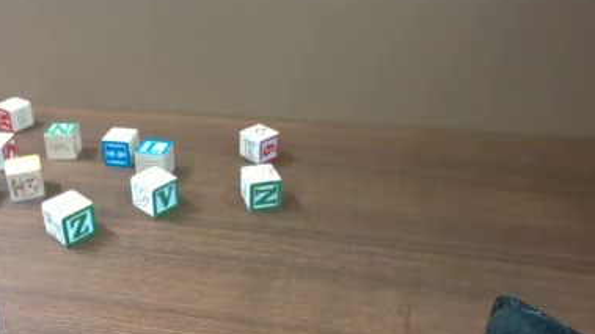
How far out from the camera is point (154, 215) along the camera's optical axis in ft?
1.449

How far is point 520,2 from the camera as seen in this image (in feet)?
1.862

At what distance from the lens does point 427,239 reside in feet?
1.468

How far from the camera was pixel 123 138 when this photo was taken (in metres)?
0.509

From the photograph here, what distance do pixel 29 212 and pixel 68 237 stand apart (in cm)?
7.1

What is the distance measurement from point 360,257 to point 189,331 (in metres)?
0.149

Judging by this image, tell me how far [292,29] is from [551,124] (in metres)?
0.329

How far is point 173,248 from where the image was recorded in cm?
40.9

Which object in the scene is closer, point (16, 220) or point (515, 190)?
point (16, 220)

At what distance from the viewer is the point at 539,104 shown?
62.6 centimetres

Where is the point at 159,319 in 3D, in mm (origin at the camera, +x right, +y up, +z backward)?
(-94, -103, -343)

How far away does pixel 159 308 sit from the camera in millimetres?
352

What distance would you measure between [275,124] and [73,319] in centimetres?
35.7

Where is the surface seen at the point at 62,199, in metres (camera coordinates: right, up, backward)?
(-0.193, -0.027, -0.401)

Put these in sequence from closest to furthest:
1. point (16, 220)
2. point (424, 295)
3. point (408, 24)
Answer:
point (424, 295) < point (16, 220) < point (408, 24)

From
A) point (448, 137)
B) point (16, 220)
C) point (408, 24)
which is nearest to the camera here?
point (16, 220)

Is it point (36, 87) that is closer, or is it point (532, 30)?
point (532, 30)

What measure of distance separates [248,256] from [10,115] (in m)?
0.354

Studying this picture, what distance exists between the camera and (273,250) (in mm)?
418

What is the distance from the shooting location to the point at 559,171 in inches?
22.42

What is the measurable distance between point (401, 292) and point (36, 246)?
28.6cm

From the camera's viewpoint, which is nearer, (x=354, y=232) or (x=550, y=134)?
(x=354, y=232)

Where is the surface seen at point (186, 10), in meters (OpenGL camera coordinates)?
(-0.131, 0.184, -0.577)
